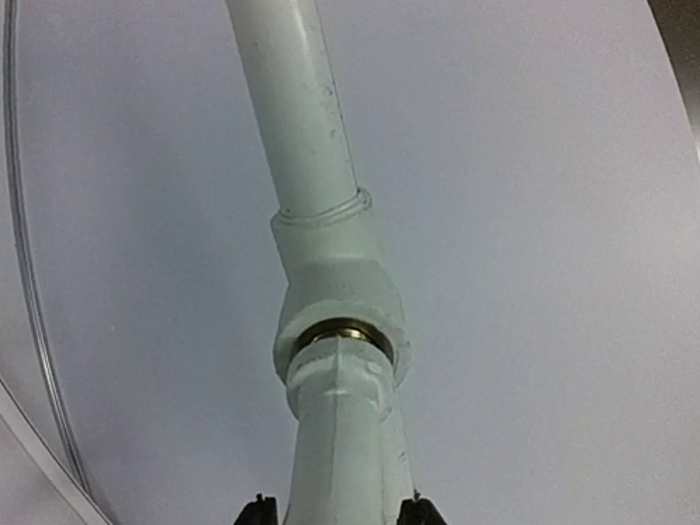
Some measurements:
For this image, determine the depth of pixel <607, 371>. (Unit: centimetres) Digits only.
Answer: 56.3
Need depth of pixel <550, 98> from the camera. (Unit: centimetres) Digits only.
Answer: 57.1
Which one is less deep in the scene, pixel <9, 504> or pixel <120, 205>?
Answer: pixel <9, 504>
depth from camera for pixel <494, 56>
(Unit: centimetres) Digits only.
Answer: 57.2
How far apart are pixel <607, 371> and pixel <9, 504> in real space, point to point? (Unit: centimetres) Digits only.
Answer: 72.4
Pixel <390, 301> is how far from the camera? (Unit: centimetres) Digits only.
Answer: 14.0
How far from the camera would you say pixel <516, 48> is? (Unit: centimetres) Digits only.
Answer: 57.2
